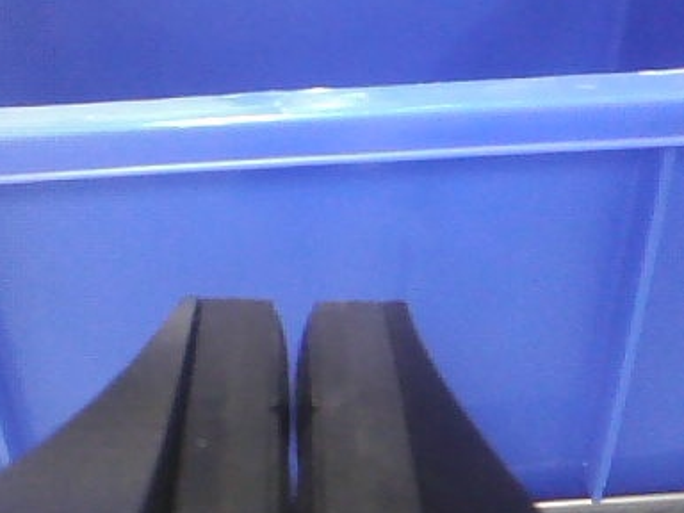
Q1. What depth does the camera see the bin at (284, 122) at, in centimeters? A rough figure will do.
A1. Around 22cm.

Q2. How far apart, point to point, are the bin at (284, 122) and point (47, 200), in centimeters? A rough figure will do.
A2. Roughly 7cm in a straight line.

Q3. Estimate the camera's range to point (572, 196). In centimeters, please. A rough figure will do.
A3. Its depth is about 25cm.

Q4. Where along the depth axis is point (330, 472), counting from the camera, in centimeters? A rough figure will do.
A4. 8cm, roughly.

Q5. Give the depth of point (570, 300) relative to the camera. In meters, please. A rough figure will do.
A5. It's roughly 0.27m from the lens.

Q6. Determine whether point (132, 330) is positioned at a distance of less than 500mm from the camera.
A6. yes

